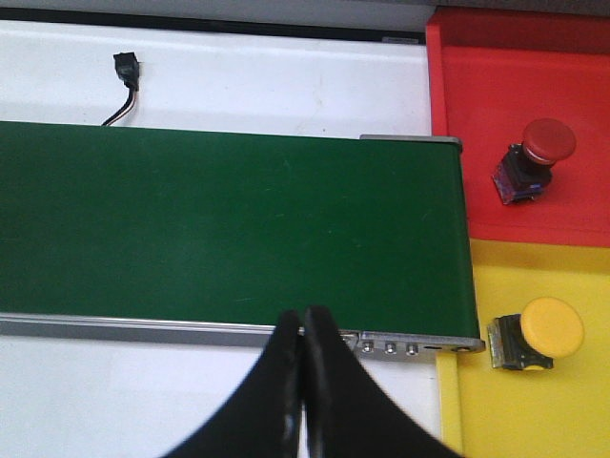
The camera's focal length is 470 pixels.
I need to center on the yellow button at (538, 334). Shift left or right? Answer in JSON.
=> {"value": "right"}
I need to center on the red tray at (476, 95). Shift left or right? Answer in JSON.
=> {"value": "right"}
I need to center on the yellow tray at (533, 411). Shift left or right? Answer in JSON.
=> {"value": "right"}
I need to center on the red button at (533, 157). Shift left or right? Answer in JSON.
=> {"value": "right"}
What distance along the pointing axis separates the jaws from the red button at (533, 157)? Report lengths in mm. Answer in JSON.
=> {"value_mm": 257}
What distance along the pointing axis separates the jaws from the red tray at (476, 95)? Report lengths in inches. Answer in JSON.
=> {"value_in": 15.3}
